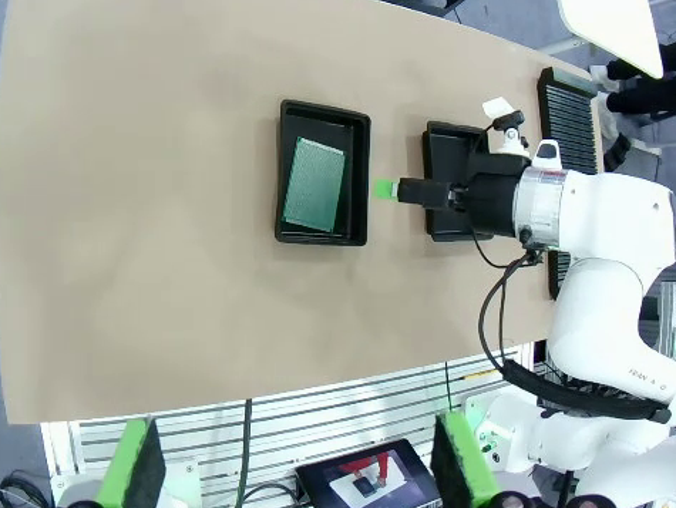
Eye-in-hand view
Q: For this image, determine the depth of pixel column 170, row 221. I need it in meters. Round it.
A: 0.61 m
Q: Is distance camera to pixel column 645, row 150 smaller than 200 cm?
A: no
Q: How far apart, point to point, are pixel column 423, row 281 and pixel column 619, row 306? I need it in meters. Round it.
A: 0.39 m
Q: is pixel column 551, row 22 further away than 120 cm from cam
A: yes
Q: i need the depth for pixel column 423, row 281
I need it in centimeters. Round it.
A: 81 cm
